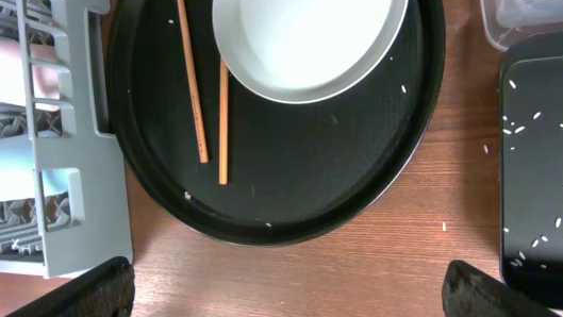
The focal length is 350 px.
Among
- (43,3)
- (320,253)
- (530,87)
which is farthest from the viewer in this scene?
(43,3)

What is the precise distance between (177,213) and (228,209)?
0.059 metres

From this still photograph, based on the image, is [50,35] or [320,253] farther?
[50,35]

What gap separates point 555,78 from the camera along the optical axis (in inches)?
9.94

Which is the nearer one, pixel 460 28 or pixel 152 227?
pixel 460 28

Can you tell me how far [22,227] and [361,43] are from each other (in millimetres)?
504

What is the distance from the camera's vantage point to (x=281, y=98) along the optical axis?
324mm

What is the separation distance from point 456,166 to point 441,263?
0.084 m

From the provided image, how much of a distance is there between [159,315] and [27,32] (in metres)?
0.342

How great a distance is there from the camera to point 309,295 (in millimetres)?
344

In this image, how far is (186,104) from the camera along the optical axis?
0.384 meters

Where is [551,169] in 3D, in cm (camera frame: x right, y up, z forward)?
(20.5, -0.9, 25.7)

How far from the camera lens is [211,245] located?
0.387 m

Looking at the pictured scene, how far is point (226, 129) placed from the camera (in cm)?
36.2

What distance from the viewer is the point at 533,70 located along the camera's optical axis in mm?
258

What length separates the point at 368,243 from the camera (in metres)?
0.318

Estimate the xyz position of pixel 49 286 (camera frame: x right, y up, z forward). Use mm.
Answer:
(-333, -184, 501)

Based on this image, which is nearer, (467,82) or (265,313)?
(467,82)

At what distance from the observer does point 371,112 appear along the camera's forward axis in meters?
0.306

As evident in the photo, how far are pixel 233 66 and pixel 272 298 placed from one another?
0.239m

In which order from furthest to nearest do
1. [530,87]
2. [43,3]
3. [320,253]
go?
[43,3] → [320,253] → [530,87]

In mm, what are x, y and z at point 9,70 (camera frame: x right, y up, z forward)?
(-277, 89, 350)

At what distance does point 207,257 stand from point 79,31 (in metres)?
0.293
